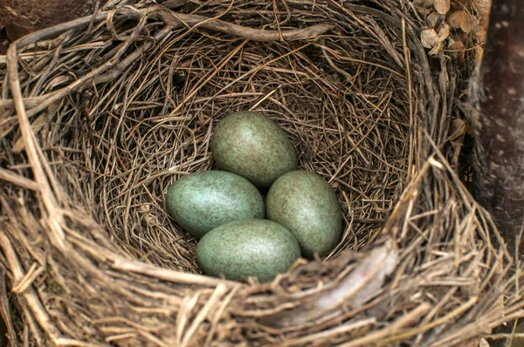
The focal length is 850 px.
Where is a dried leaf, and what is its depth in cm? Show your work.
Position in the image: (361, 280)
Opposite edges: (318, 309), (396, 252)
Apparent size = sqrt((396 - 318)^2 + (309 - 252)^2) = 97 px
Real size: about 2.4 cm
Distance from the camera = focal length * real size / apparent size = 850 * 2.4 / 97 = 21.0 cm
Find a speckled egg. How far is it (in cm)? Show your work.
Position in the image: (247, 250)
Opposite edges: (196, 254), (299, 247)
Apparent size = sqrt((299 - 196)^2 + (254 - 247)^2) = 103 px
Real size: about 3.0 cm
Distance from the camera = focal length * real size / apparent size = 850 * 3.0 / 103 = 24.8 cm
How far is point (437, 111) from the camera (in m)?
0.238
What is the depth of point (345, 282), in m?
0.207
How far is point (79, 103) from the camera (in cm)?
25.9
